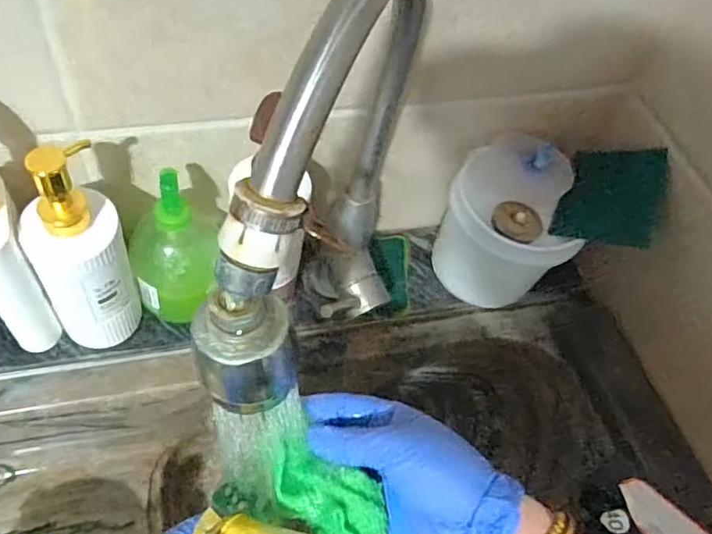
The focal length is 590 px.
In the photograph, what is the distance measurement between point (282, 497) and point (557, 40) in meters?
0.429

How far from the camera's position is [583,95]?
1.935 ft

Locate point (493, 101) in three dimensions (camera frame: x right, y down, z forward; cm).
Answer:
(12.8, -15.6, 58.1)

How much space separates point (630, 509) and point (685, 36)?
1.329 ft

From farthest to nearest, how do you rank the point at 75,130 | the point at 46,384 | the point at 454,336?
1. the point at 454,336
2. the point at 46,384
3. the point at 75,130

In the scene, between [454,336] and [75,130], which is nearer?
[75,130]

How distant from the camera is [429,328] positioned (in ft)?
2.040

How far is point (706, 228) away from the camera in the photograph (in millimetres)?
520

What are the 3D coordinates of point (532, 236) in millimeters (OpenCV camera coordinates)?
(152, -26, 537)

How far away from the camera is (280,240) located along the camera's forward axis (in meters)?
0.229

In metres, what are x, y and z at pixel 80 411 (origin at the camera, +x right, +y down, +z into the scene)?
(-0.268, 0.141, 0.545)

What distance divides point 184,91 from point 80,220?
0.128m

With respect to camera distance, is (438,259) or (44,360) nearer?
(44,360)

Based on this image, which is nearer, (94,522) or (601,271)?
(94,522)

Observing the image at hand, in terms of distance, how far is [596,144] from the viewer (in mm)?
616

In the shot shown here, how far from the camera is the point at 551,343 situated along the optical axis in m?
0.641

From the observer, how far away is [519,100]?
0.589 m

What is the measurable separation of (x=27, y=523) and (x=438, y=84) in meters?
0.560

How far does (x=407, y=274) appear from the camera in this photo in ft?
2.087

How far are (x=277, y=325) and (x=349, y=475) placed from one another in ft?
0.372

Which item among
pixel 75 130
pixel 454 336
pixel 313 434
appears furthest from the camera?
pixel 454 336

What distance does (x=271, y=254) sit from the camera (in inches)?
9.04

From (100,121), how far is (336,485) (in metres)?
0.329
